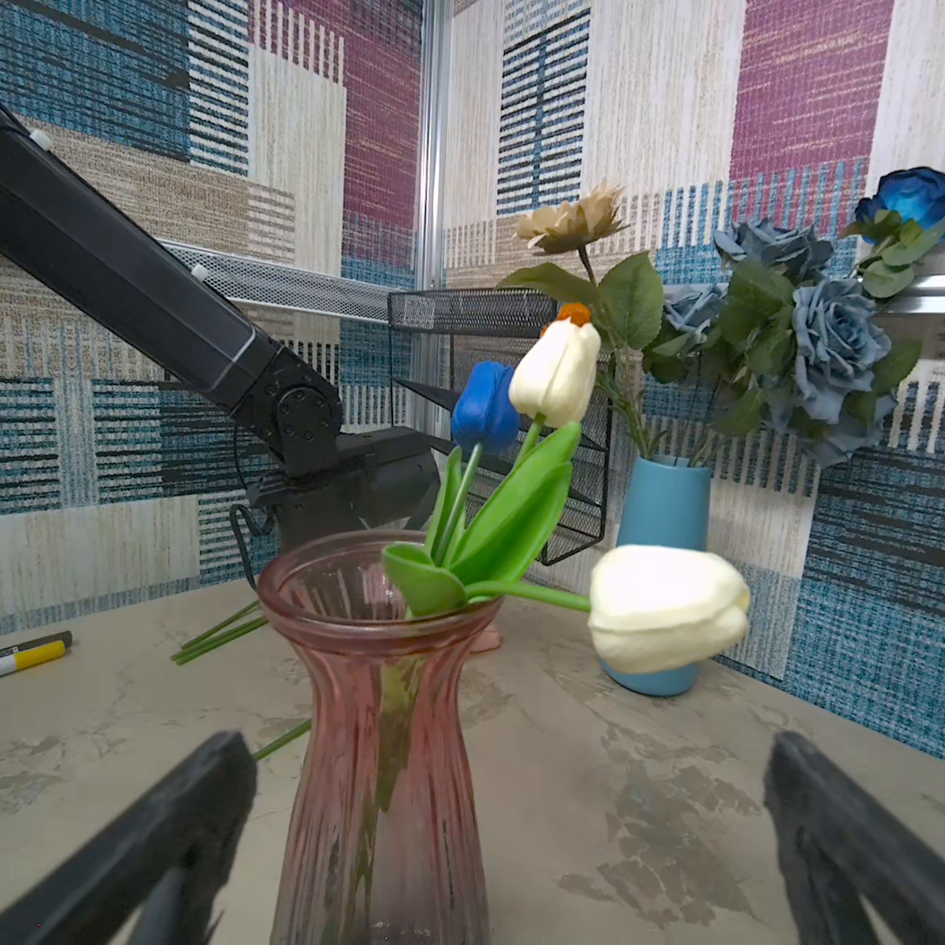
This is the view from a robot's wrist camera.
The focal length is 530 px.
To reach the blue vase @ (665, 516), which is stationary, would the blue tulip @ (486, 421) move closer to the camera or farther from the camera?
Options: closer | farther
farther
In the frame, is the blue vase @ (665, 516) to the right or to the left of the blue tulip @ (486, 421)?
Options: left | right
right
